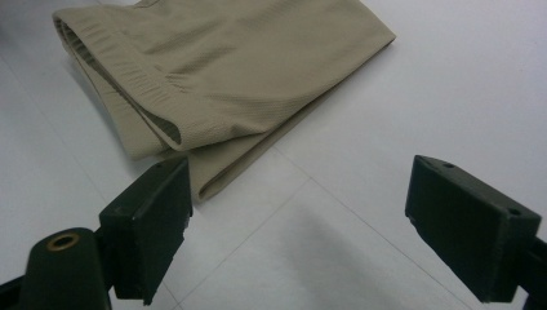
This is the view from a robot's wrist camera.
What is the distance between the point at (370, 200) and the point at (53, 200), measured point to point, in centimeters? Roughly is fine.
Roughly 18 cm.
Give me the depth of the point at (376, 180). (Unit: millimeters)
Around 160 mm.
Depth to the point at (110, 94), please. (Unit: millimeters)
161 mm from the camera.
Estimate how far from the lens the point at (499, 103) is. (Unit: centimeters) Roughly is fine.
Maybe 19 cm.
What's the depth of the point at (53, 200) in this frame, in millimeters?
160 mm, roughly.
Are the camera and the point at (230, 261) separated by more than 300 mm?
Nope
